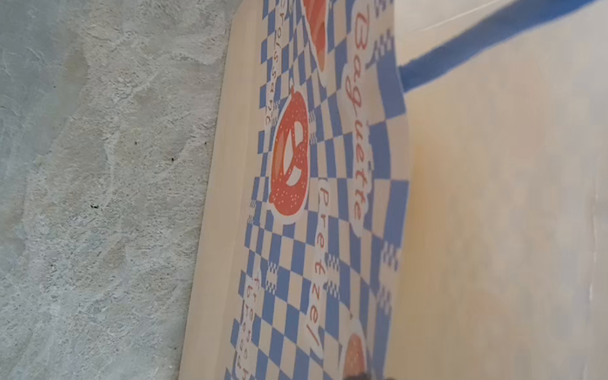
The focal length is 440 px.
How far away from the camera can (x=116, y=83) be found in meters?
0.323

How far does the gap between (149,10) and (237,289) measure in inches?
7.90

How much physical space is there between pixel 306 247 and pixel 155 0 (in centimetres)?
24.5

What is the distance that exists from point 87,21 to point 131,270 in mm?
164

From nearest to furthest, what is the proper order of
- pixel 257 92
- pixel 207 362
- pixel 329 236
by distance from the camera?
pixel 329 236 → pixel 257 92 → pixel 207 362

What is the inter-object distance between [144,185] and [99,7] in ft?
0.391

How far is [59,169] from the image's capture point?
1.057 feet

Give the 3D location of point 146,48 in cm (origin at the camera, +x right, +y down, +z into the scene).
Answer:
(-11.0, -9.6, 32.4)

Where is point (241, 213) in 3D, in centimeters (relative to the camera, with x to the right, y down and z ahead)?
(-3.2, 1.1, 25.1)

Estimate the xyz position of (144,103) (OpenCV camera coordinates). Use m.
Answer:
(-0.111, -0.060, 0.328)

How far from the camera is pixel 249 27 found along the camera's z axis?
277mm

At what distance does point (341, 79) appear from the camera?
0.130 m

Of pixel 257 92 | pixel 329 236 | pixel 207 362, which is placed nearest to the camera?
pixel 329 236

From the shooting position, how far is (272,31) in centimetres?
21.9

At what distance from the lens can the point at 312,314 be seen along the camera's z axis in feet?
0.471

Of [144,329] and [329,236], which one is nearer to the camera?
[329,236]

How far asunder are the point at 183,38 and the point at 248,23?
0.068 meters

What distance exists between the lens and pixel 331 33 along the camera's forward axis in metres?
0.138

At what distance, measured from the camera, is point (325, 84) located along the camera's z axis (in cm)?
14.5

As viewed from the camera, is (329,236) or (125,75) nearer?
(329,236)

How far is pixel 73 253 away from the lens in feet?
1.084

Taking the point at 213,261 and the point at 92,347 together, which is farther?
the point at 92,347

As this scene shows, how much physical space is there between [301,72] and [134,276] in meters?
0.228
